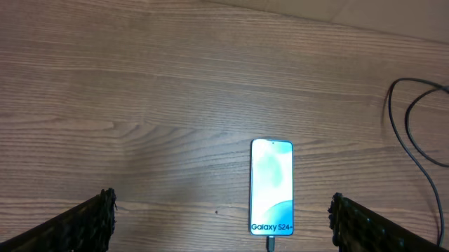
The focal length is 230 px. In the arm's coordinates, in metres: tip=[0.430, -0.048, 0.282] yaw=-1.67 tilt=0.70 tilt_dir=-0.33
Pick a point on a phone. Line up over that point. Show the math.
Phone: at (271, 216)
Where the gripper would land: (190, 184)
Gap right in the picture ≈ 0.135 m
Gap up in the picture ≈ -0.052 m
Picture right, in the arm's axes = (cos(yaw), sin(yaw)) = (cos(-1.67), sin(-1.67)) = (-0.099, -0.995)
Picture up, in the arm's axes = (-sin(yaw), cos(yaw)) = (0.995, -0.099)
Move = gap right × picture right + gap up × picture up = 0.135 × (-0.099, -0.995) + (-0.052) × (0.995, -0.099) = (-0.065, -0.129) m
New position = tip + move = (0.430, -0.048) + (-0.065, -0.129) = (0.365, -0.177) m
Distance to move = √((-0.065)² + (-0.129)²) = 0.144 m
Lined up before the move (within 0.02 m)? 0.144 ≥ 0.02, so no
